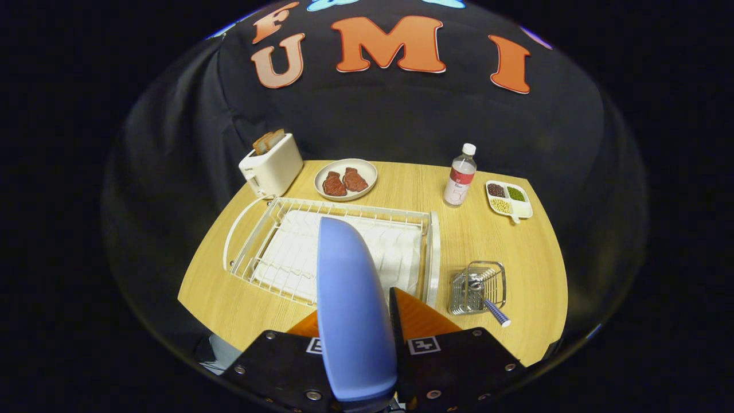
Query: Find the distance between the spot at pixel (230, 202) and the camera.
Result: About 569 millimetres
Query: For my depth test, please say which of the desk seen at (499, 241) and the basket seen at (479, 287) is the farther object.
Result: The desk
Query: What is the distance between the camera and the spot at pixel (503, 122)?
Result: About 453 millimetres
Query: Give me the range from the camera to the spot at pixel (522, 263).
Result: About 340 millimetres
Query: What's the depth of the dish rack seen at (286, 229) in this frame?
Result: About 459 millimetres
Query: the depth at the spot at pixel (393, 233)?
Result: About 429 millimetres
